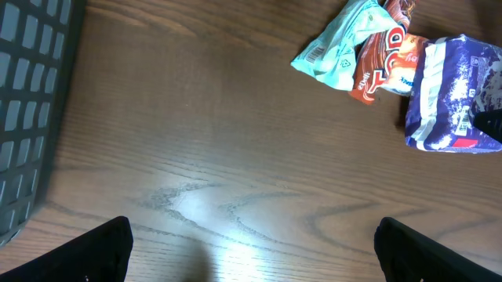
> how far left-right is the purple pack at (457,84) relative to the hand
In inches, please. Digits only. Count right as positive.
9.6
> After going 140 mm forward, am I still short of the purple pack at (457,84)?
yes
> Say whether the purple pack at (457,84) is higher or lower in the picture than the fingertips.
higher
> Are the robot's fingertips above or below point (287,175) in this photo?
below
